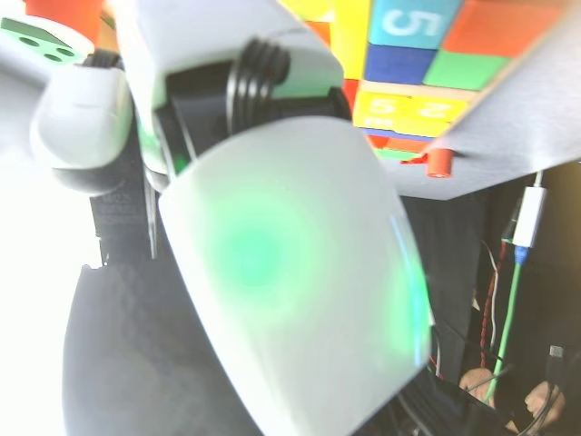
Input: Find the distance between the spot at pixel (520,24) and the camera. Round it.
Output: 9 centimeters.
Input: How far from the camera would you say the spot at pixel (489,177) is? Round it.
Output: 42 centimeters.
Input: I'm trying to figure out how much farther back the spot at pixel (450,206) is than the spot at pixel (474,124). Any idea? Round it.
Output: 64 centimeters.
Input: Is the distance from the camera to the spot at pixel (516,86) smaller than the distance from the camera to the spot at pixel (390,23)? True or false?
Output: False.
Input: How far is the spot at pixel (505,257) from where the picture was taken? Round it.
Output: 89 centimeters.
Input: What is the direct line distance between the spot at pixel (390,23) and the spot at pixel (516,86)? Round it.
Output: 15 centimeters.
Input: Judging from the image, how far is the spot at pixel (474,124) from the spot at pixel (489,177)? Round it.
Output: 21 centimeters.
